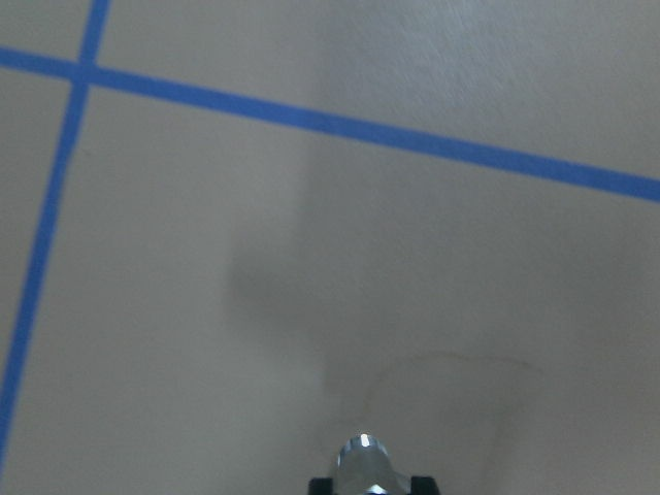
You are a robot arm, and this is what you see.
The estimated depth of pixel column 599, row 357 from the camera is 216 millimeters.
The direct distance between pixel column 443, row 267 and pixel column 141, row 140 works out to 159 millimeters.
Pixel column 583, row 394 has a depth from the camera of 216 millimeters.
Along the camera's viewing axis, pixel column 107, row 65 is 238 millimeters out.
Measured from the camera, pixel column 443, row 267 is 222 millimeters away.
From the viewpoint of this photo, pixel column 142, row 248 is 232 millimeters away.
